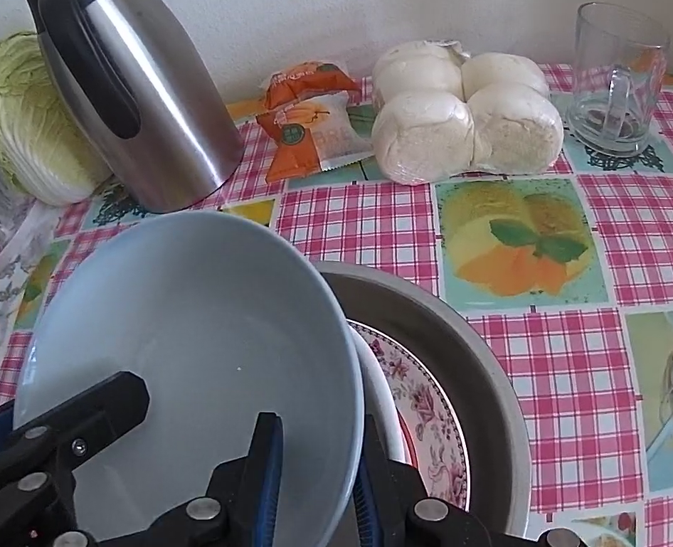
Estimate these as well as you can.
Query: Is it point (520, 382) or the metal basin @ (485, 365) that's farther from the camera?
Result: Point (520, 382)
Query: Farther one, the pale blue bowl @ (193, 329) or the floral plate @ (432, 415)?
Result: The floral plate
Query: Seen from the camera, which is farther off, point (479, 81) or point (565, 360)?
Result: Point (479, 81)
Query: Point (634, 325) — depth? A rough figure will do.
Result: 9 inches
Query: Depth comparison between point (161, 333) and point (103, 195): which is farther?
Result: Point (103, 195)
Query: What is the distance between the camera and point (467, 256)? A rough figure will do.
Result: 11 inches
